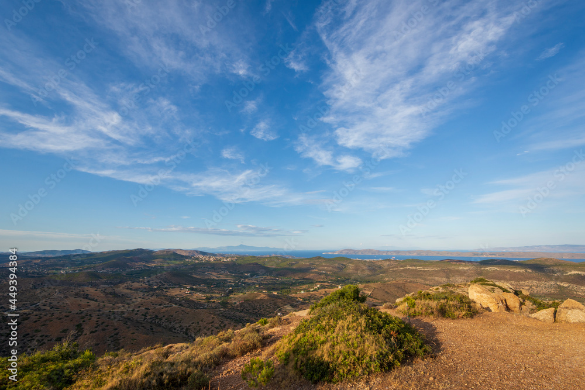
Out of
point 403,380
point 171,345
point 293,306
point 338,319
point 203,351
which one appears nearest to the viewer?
point 403,380

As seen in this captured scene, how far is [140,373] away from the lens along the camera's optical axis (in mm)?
6672

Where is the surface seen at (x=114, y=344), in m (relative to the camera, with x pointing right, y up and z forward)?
(-23.26, -19.48, 28.59)

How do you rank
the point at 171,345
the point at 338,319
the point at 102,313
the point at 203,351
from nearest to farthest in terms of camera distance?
the point at 338,319 < the point at 203,351 < the point at 171,345 < the point at 102,313

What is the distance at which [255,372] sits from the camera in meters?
7.67

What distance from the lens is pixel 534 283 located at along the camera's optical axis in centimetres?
6856

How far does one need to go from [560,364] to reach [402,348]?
561 cm

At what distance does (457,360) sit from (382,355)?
3.24 metres

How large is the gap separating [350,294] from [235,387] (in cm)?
1253

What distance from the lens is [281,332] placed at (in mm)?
13844

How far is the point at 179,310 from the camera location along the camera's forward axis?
45.2m

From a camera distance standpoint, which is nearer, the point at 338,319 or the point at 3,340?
the point at 338,319

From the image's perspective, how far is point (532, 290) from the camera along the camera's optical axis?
201 ft

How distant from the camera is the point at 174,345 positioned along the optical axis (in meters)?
16.6

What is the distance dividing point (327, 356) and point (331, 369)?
0.37 metres

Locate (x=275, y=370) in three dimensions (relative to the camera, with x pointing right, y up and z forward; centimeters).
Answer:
(-61, -644, 804)

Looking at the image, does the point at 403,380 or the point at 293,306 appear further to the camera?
the point at 293,306

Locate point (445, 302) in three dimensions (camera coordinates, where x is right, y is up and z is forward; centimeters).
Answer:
(1077, -754, 1541)

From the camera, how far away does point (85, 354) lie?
993 centimetres

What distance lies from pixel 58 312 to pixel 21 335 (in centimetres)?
829

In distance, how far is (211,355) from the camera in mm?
9602

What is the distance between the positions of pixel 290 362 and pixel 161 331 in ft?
126
